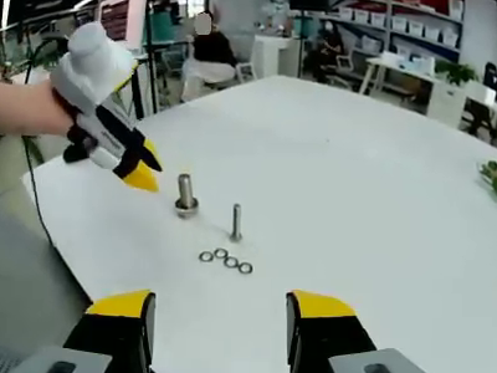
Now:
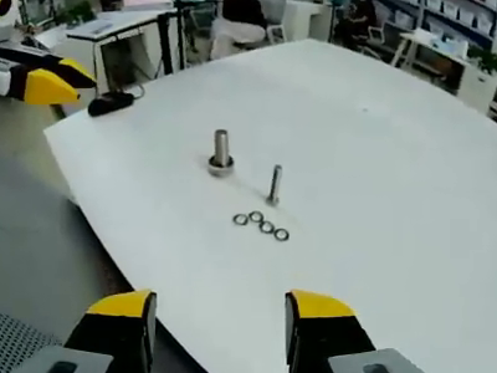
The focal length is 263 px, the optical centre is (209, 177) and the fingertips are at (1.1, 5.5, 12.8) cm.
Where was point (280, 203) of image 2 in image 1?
[242, 239]
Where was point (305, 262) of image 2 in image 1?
[269, 292]
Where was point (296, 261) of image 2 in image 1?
[261, 291]
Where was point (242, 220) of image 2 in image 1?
[207, 257]
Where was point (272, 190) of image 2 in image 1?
[234, 227]
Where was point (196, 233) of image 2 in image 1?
[165, 271]
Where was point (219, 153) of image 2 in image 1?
[183, 196]
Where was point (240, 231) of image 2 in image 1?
[206, 268]
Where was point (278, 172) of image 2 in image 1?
[238, 210]
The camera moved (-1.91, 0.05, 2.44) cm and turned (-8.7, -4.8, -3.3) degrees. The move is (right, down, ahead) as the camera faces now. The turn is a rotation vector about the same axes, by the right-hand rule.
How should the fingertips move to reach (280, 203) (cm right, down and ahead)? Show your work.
In image 1: (242, 239)
Lens distortion: small
With the camera's turn undone = (242, 239) rotated by (8.7, 4.8, 3.3) degrees = (261, 201)
Parallax in x = 261 − 280 = -19 px
Pixels from centre = 261 − 209 = 52 px
Depth = (focal length × move right − pixels from centre × move ahead) ÷ parallax = (263 × (-1.91) − 52 × 2.44) ÷ (-19) = (-502.33 − 126.88) ÷ (-19) = -629.21 ÷ (-19) = 33.1 cm
Right of the camera ≈ 9.1 cm
Down from the camera ≈ 3.3 cm
From the fingertips = (right, down, depth) − fingertips = (9.1, 3.3, 33.1) − (1.1, 5.5, 12.8) = (8.0, -2.2, 20.3) cm
Between the fingers? no
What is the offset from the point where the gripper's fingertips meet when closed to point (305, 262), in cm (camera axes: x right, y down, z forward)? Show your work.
In image 1: (269, 292)
Lens distortion: too large to triangulate
Depth ≈ 26.2 cm
Right of the camera ≈ 10.3 cm
Down from the camera ≈ 9.3 cm
From the fingertips = (right, down, depth) − fingertips = (10.3, 9.3, 26.2) − (1.1, 5.5, 12.8) = (9.2, 3.8, 13.4) cm
Between the fingers? no
